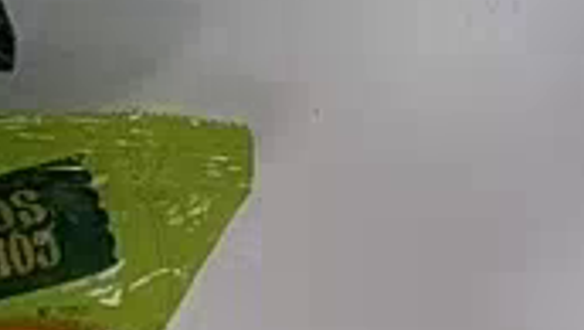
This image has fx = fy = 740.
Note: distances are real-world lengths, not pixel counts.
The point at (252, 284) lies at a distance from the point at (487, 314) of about 5 inches.
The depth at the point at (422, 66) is 10 inches.
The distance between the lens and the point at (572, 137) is 12 inches.
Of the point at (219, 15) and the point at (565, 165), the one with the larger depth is the point at (565, 165).
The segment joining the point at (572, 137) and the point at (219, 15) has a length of 7 inches.
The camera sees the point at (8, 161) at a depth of 8 inches.
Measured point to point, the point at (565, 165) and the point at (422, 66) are 4 inches apart.
